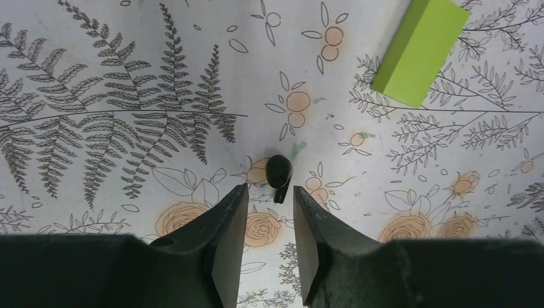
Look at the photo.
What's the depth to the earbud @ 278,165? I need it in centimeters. Close to 15 cm.
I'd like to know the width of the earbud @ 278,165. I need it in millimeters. roughly 13 mm
